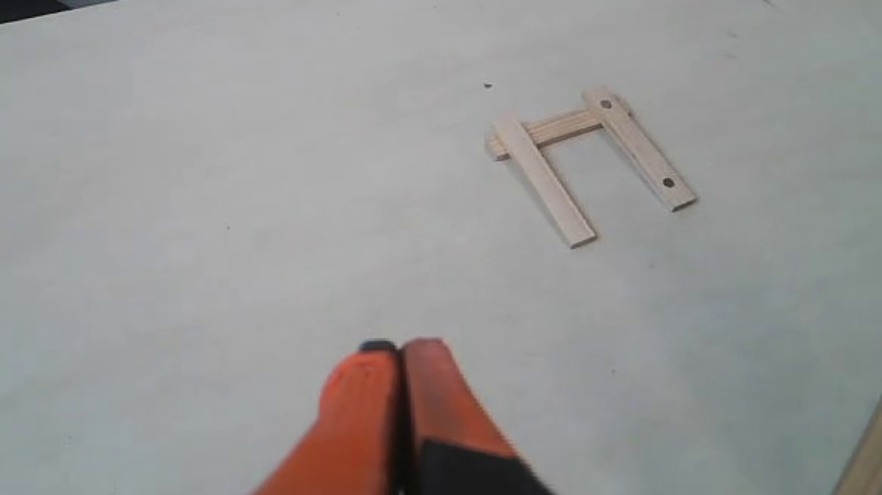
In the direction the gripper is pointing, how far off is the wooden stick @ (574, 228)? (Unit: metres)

approximately 0.346m

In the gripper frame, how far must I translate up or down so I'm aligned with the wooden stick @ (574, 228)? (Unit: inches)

down: 4.7in

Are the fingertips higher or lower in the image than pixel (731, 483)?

higher

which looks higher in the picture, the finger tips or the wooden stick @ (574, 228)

the wooden stick @ (574, 228)

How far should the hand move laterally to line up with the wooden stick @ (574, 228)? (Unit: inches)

right: 4.5in

